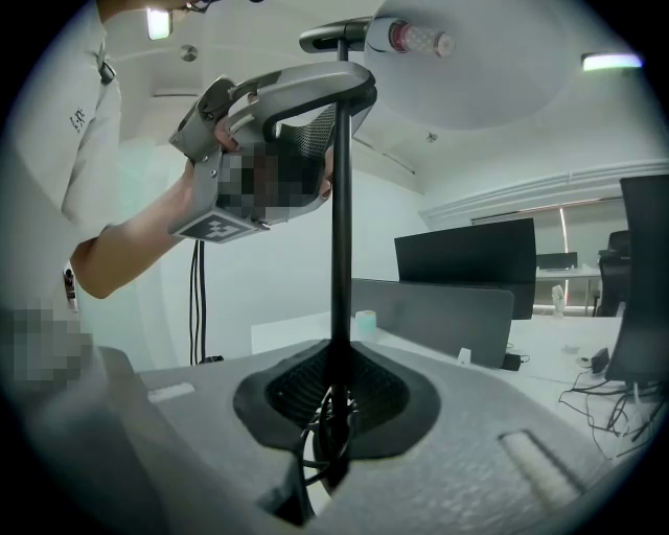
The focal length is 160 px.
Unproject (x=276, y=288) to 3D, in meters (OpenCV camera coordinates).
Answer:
(-0.610, 0.256, 1.549)

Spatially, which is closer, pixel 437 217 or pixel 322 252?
pixel 322 252

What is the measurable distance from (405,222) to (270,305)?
8.421ft

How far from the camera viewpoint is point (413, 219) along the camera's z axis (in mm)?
2861

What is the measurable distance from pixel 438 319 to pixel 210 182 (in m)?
0.659

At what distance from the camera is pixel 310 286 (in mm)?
1727

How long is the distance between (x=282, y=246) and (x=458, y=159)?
363.1 centimetres

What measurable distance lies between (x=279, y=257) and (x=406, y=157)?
3415 mm

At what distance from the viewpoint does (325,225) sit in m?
1.861

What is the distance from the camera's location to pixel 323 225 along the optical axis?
184.4cm

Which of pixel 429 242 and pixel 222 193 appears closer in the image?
pixel 222 193

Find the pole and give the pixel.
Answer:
[342, 231]

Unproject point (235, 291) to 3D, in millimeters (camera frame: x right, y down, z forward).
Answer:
(-967, 261, 1363)

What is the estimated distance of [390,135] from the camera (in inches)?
91.66

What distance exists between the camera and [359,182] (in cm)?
224.1

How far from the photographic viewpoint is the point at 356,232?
2103 millimetres

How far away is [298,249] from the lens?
5.505ft

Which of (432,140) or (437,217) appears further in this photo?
(437,217)
